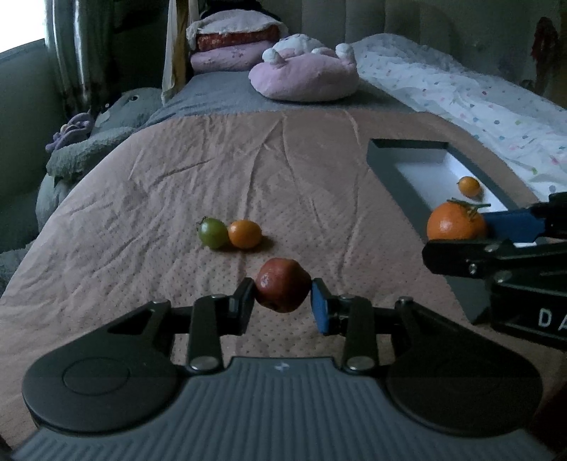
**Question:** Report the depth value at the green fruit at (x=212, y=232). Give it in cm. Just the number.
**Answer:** 26.5

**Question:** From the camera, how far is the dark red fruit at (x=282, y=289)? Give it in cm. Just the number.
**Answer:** 14.2

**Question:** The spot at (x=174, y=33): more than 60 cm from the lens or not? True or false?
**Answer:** true

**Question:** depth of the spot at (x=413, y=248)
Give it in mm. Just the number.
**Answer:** 268

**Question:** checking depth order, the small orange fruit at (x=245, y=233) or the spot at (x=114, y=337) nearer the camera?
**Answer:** spot at (x=114, y=337)

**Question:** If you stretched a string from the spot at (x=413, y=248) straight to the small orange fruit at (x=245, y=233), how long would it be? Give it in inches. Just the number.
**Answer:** 7.2

